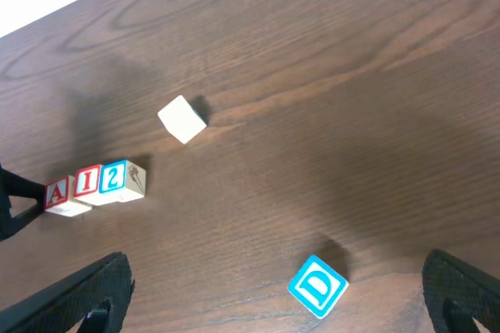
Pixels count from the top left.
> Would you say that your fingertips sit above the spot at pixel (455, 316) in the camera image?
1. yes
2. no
1
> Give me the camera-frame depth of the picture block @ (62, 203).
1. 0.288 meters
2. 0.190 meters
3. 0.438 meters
1
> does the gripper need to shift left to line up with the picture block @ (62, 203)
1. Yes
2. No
1
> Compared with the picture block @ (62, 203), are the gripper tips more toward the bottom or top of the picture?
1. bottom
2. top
1
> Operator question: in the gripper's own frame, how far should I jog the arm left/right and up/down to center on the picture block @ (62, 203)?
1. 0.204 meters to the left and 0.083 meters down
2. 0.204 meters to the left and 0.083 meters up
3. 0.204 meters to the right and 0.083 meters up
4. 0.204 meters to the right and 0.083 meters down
1
